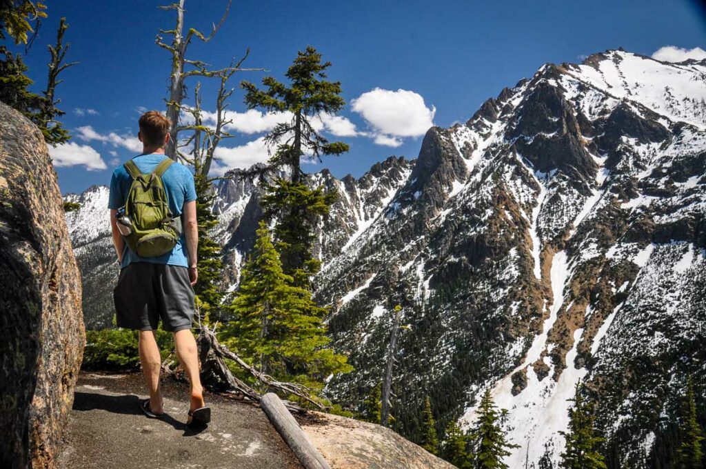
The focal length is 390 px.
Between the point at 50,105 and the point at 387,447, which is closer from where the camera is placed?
the point at 387,447

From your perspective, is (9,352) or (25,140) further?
(25,140)

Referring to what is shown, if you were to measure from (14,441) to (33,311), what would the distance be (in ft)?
2.56

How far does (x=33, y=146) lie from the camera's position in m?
3.58

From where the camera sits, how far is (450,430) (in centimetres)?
3070

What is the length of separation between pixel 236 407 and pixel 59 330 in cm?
233

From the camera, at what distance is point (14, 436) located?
2338mm

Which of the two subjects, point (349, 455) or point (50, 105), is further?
point (50, 105)

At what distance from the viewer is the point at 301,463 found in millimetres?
3660

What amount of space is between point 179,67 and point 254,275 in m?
6.04

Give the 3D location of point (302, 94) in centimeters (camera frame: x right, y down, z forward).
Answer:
(-184, -511, 1405)

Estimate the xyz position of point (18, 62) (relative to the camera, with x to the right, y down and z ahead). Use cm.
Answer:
(-1257, -646, 1450)

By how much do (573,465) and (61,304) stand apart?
34.4 meters

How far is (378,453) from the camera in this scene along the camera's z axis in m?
4.42

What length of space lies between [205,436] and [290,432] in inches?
34.1

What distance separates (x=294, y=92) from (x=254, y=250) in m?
6.12

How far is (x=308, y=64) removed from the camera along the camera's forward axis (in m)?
14.5

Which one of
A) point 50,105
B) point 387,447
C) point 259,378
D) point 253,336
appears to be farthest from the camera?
point 50,105

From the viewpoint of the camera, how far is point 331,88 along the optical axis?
14.4 m

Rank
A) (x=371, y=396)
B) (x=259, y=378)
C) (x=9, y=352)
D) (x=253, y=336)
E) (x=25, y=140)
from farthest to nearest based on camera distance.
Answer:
(x=371, y=396)
(x=253, y=336)
(x=259, y=378)
(x=25, y=140)
(x=9, y=352)

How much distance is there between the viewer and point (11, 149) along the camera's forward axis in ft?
10.6

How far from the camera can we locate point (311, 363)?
11211mm

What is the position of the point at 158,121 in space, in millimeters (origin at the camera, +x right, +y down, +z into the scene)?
(-1863, -1078, 3693)
